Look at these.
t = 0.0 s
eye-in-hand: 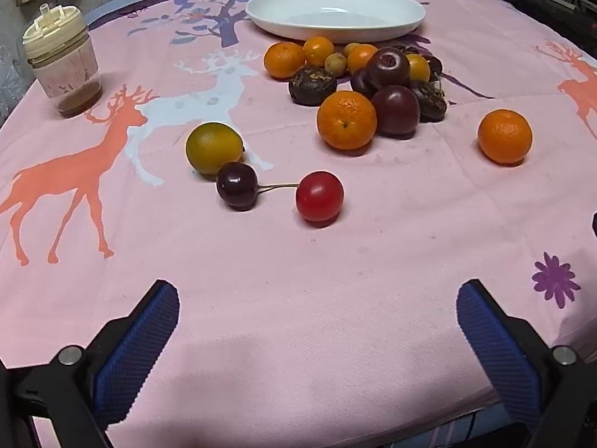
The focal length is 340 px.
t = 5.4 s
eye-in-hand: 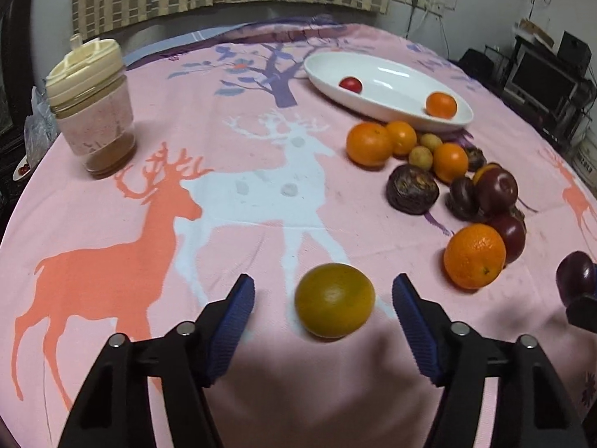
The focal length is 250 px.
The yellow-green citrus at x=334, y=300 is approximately 0.039 meters in width.
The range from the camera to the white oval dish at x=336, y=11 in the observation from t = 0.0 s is 0.486 meters.
